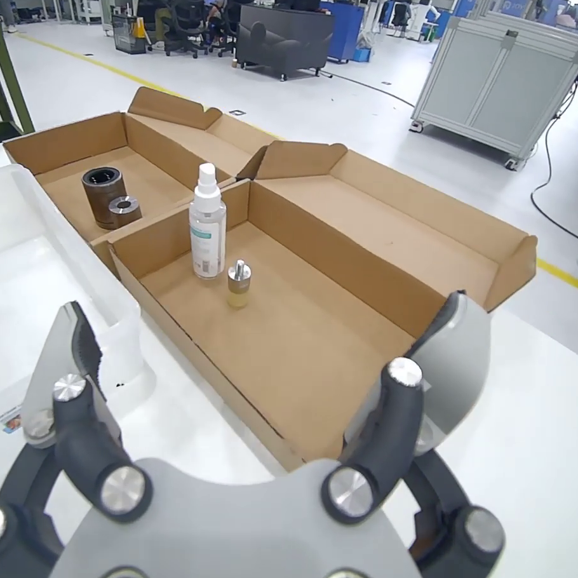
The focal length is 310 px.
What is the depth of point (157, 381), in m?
0.295
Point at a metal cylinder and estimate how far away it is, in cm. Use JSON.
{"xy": [104, 183], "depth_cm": 38.6}
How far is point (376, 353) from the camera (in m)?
0.326
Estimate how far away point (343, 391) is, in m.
0.295
